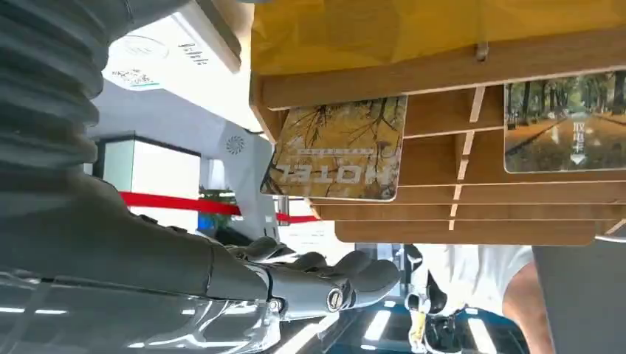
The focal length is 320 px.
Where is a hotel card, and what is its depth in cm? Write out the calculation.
Position in the image: (336, 147)
Opposite edges: (275, 145), (400, 148)
Span in the image = sqrt((400 - 275)^2 + (148 - 145)^2) = 125 px
Actual span: about 5.5 cm
Depth = focal length * actual span / span in the image = 320 * 5.5 / 125 = 14.1 cm
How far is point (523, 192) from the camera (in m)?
0.201
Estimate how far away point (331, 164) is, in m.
0.129
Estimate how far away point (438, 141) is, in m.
0.207
